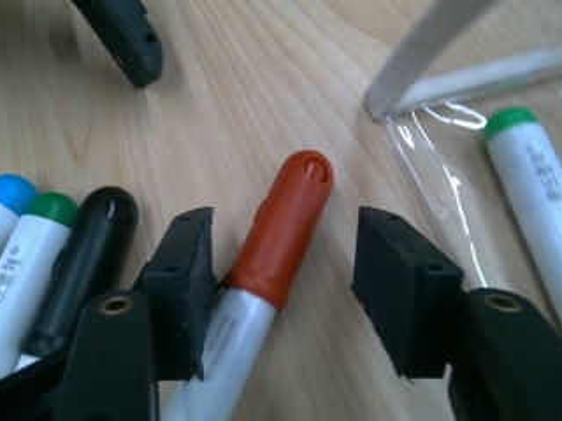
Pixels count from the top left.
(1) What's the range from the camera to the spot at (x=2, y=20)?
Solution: around 145 millimeters
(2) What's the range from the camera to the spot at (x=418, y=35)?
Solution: around 103 millimeters
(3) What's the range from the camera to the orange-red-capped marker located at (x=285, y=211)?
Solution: around 101 millimeters
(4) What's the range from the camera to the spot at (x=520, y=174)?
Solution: around 115 millimeters
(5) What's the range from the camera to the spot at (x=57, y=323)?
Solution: around 84 millimeters
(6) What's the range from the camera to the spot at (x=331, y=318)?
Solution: around 106 millimeters
